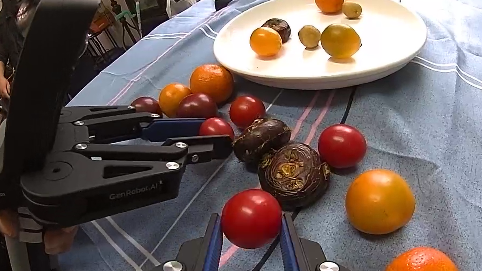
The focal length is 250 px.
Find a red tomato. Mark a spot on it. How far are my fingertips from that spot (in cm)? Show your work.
Where the fingertips would meet: pixel (253, 226), depth ≈ 12.9 cm
Red tomato: pixel (250, 217), depth ≈ 10.8 cm
Ahead = object depth - fingertip depth = 10.8 - 12.9 = -2.1 cm
Right of the fingertips ≈ -0.1 cm
Down from the fingertips ≈ -1.0 cm
Distance = √(ahead² + right² + down²) = √((-2.1)² + (-0.1)² + (-1.0)²) = 2.3 cm
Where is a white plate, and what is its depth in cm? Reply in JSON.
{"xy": [392, 32], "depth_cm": 24.3}
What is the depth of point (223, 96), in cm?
23.3
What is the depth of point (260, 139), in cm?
16.0
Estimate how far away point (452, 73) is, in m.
0.18
